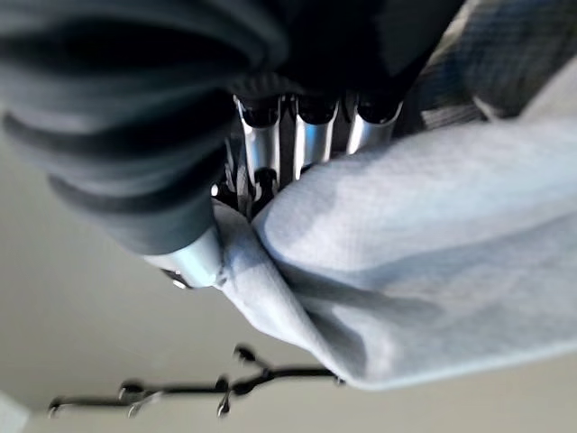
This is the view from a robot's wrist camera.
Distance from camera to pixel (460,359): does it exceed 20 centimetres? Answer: No.
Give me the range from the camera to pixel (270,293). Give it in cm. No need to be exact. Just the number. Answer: 9
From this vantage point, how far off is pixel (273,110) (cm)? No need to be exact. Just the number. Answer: 9
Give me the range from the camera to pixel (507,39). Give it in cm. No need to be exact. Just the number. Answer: 8
